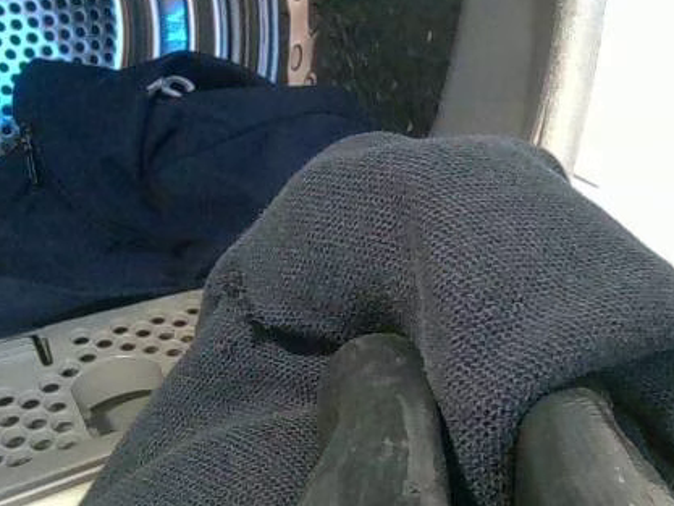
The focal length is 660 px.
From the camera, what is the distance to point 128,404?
0.21 m

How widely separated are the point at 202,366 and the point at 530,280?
2.41 inches

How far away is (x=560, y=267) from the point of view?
0.08m

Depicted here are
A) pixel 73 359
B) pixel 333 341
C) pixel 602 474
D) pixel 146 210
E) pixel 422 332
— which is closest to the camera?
pixel 602 474

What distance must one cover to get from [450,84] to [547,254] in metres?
0.21

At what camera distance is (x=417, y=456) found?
0.06 meters

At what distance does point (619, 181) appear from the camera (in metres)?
0.23

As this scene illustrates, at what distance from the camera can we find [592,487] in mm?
57

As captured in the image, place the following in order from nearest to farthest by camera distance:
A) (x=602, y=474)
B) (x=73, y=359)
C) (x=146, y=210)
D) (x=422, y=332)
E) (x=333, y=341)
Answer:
(x=602, y=474) < (x=422, y=332) < (x=333, y=341) < (x=73, y=359) < (x=146, y=210)

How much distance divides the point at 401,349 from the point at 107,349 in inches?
6.41

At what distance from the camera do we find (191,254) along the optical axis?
250 millimetres

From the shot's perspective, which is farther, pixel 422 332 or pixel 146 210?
pixel 146 210

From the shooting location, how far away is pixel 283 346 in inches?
4.27

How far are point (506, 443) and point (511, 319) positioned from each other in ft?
0.05

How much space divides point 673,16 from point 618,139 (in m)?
0.05

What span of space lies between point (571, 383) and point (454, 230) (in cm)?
2.5

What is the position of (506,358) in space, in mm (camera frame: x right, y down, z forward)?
(19, 12, 71)

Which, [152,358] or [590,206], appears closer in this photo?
[590,206]

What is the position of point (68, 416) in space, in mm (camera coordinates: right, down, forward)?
(-80, 49, 199)

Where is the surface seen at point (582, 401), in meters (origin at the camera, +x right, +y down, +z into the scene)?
(0.027, 0.017, 0.069)

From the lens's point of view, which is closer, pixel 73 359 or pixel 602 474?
pixel 602 474

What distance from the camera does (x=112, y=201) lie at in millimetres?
265

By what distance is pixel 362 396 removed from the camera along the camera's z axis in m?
0.07
